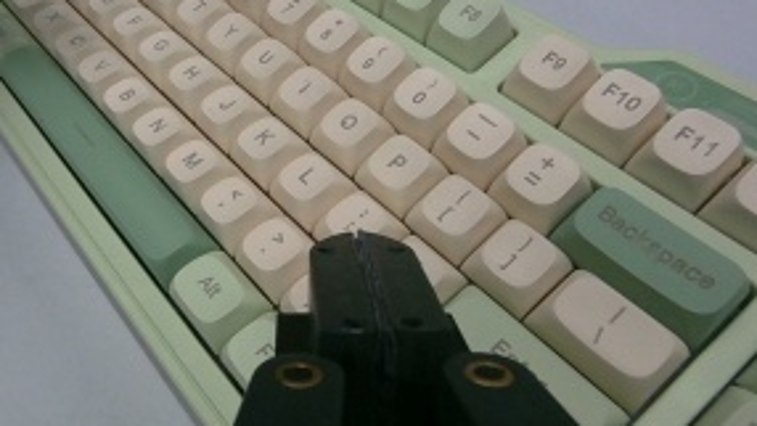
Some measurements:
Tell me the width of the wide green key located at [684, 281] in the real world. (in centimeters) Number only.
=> 1.7
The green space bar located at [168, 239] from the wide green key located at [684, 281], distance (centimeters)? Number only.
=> 11.8
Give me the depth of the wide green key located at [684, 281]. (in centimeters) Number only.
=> 11.5
